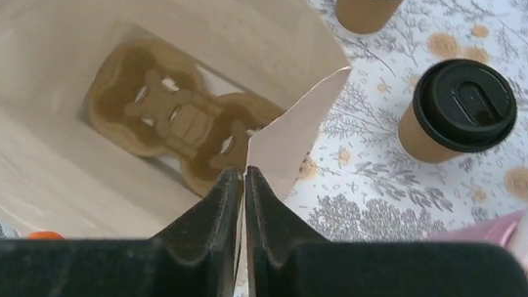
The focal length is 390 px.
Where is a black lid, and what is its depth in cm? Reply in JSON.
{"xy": [464, 102], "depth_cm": 33.0}
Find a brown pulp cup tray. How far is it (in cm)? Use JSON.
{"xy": [152, 116], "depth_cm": 29.5}
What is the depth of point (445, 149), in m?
0.342
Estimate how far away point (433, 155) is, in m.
0.374
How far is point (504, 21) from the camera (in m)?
0.485
